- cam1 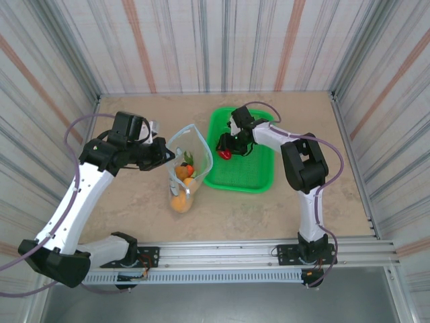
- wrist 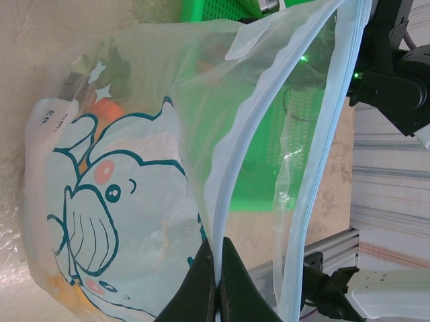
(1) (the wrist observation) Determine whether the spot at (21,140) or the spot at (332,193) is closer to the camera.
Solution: the spot at (21,140)
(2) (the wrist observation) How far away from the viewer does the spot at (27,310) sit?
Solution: approx. 275 mm
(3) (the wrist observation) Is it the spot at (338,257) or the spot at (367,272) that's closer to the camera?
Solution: the spot at (367,272)
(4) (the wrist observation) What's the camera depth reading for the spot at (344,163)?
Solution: approx. 687 mm
